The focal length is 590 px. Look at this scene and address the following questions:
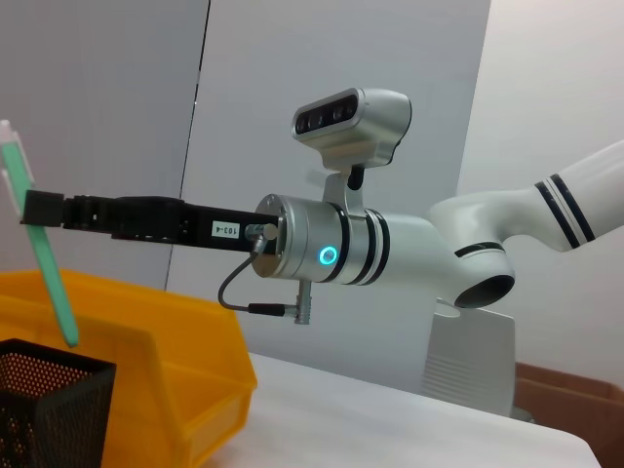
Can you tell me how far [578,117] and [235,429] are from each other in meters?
2.286

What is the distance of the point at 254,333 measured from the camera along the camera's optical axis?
89.5cm

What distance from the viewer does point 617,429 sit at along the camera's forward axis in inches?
90.57

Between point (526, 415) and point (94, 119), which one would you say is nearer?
point (94, 119)

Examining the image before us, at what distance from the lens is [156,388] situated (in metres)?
0.391

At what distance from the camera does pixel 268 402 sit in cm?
65.5

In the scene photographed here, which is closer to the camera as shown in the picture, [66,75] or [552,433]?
[66,75]

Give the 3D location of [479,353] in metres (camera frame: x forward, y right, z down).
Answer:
(1.685, 0.489, 0.330)

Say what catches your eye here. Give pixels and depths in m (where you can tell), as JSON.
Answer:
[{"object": "holder", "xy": [49, 400], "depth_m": 0.291}, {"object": "knife", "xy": [49, 274]}]

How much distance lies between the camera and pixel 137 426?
1.308 ft

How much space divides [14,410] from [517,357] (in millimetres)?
2642

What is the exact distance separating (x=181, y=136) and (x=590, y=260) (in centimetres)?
223.2

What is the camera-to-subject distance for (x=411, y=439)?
617mm

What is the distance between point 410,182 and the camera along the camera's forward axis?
0.849 meters

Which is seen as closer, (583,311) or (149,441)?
(149,441)

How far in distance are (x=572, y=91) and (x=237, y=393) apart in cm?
228.7

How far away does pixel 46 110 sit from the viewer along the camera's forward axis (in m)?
0.598

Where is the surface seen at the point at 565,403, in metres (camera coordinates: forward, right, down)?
(2.325, 1.004, 0.647)
